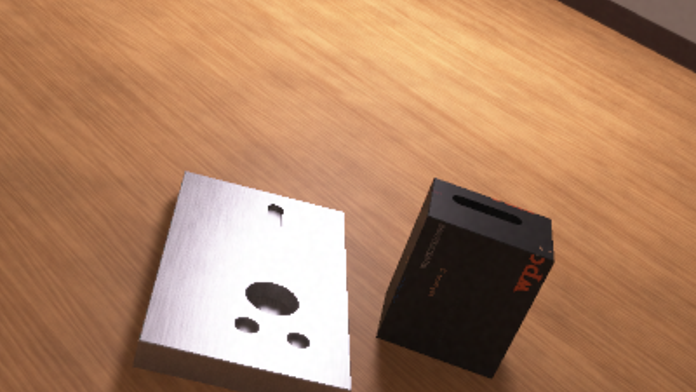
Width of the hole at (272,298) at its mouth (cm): 2.7
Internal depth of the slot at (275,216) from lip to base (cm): 0.4
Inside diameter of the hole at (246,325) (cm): 1.2
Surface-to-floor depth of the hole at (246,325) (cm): 0.4
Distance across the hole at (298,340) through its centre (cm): 1.2
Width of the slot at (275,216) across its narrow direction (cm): 0.9
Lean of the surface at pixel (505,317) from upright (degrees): 0
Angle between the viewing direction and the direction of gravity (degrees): 63
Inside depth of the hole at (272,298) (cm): 0.9
